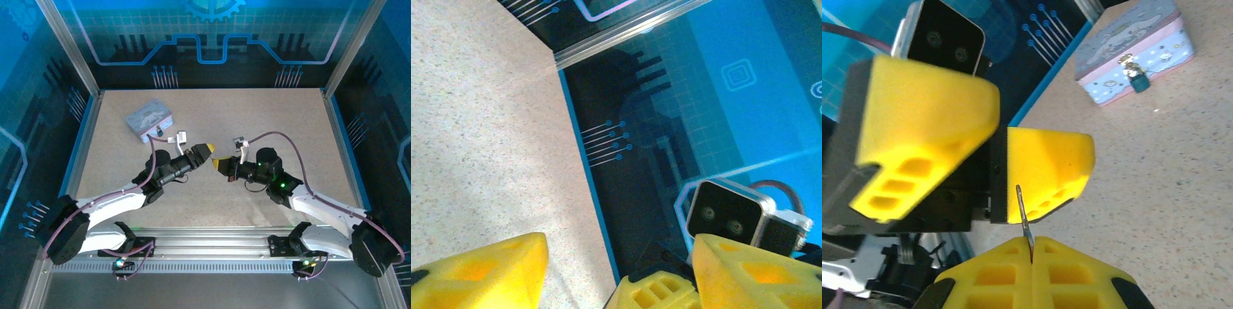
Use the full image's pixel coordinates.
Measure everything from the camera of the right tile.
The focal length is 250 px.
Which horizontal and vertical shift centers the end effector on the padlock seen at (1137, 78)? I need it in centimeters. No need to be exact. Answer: 17 centimeters right; 1 centimeter up
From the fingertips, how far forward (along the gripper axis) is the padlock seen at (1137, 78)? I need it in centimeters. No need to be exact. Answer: 35 centimeters
